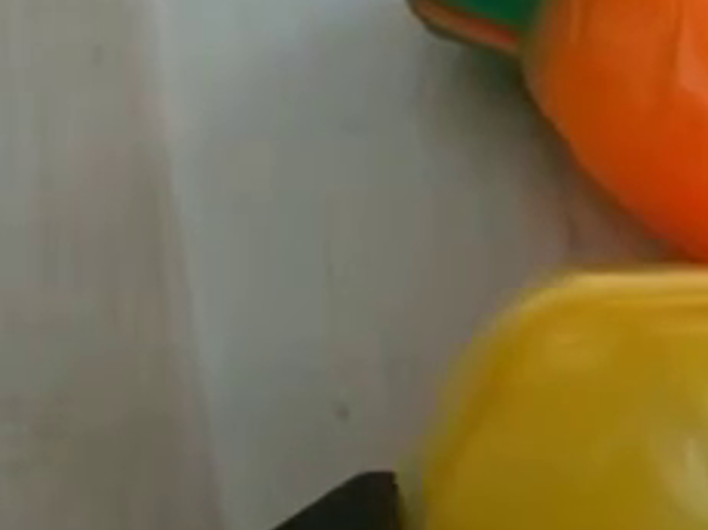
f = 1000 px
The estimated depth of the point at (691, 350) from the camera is 6.7cm.
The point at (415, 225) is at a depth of 12.0cm.
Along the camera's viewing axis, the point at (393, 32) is 12.6cm out.
